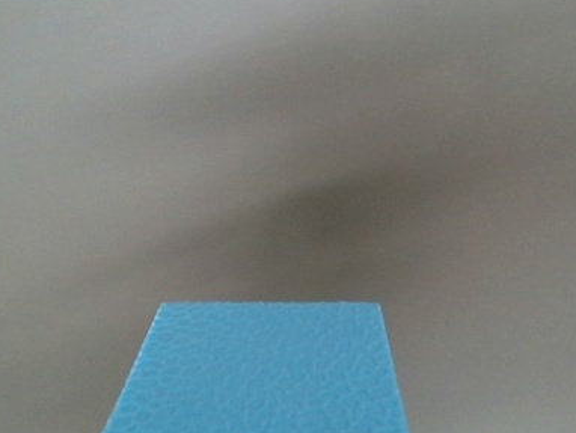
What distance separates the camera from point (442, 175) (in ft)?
0.990

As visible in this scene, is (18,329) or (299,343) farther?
(18,329)

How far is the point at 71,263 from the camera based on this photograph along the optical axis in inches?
12.55

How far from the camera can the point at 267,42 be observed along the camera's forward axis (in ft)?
0.901

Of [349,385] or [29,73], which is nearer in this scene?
[349,385]

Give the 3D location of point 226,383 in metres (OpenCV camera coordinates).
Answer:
(-0.013, 0.036, 0.126)

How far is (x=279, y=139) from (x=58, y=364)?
0.187 m

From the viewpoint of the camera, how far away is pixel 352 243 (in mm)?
316

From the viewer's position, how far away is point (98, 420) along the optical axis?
359mm

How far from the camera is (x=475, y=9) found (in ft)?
0.883

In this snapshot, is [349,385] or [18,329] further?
[18,329]

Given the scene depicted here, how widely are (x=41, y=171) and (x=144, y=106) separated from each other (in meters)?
0.064

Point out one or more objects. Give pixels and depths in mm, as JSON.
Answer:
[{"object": "blue block", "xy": [252, 424], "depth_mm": 115}]

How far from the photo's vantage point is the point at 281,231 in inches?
12.32

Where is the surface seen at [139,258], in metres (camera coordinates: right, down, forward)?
(-0.080, 0.023, 0.318)

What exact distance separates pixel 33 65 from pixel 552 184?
267 millimetres

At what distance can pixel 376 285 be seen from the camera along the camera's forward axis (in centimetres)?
32.6

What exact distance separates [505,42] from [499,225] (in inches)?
3.80
